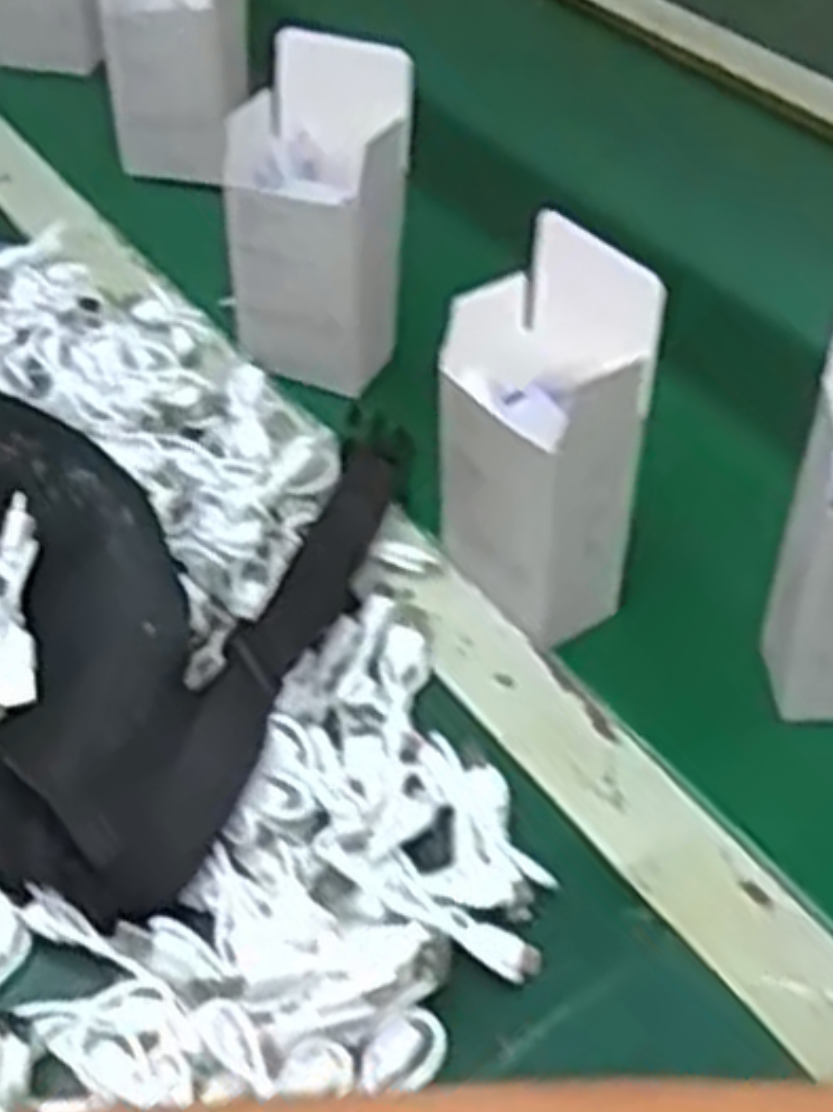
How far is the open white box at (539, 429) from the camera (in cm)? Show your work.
Edge pixels: (573, 220), (510, 621)
Actual span: about 15.1 cm
Apparent span = sqrt((573 - 510)^2 + (621 - 220)^2) = 406 px
Focal length: about 1540 px
Distance from the camera = focal length * actual span / apparent span = 1540 * 15.1 / 406 = 57.3 cm
